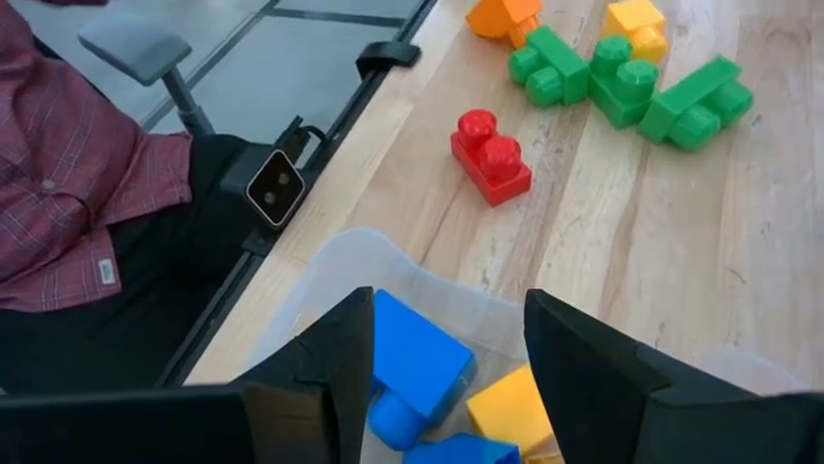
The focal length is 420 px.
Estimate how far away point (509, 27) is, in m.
0.354
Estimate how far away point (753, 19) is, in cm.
33.8
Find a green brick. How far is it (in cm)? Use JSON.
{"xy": [547, 66], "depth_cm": 31.7}
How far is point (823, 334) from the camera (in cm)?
20.9
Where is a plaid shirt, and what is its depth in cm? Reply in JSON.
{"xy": [93, 173], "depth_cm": 54.5}
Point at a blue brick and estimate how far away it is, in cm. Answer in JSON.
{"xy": [465, 446], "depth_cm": 17.6}
